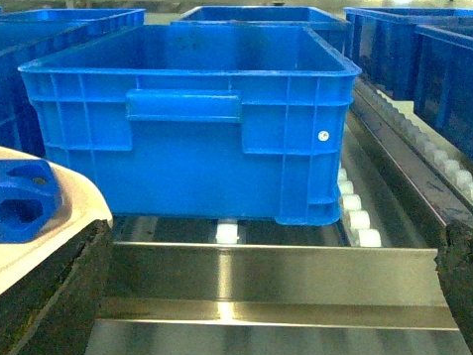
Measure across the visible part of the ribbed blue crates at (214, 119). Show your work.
Physical span ≈ 29.7 cm
Edges: (34, 108), (343, 127)
Span in pixels = √((343 - 34)² + (127 - 108)²) = 310 px
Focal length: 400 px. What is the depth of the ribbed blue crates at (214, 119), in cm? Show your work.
Depth = focal length · physical span / span in pixels = 400 · 29.7 / 310 = 38.3 cm
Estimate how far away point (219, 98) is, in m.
0.348
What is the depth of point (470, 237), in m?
0.091
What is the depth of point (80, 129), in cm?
38.5
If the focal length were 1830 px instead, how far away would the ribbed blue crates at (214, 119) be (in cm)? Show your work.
Depth = focal length · physical span / span in pixels = 1830 · 29.7 / 310 = 175.3 cm
